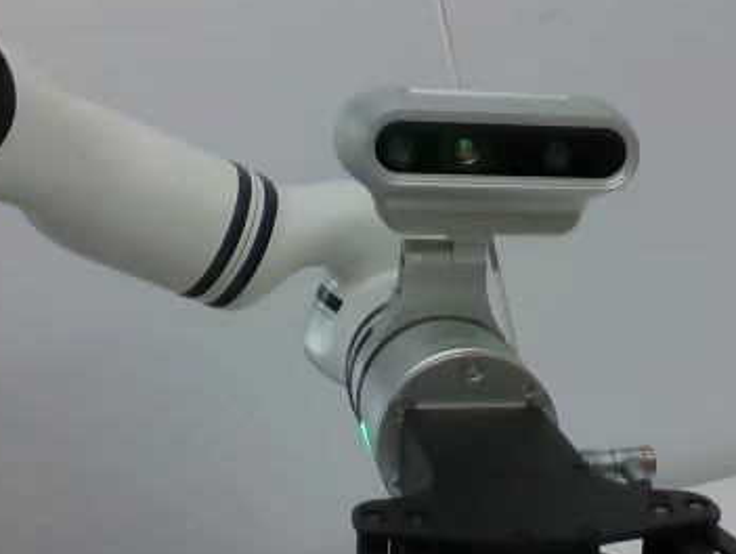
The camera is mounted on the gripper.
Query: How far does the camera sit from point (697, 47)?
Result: 32.2 in
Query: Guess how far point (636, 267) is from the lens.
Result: 32.9 in
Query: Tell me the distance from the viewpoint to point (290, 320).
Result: 33.0 in
